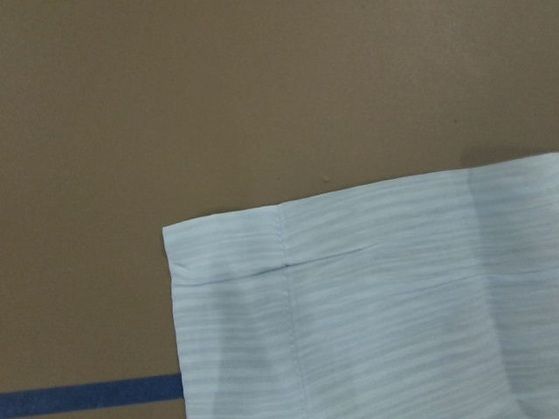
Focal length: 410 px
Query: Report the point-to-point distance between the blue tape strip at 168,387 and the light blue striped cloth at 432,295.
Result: About 11.8 centimeters
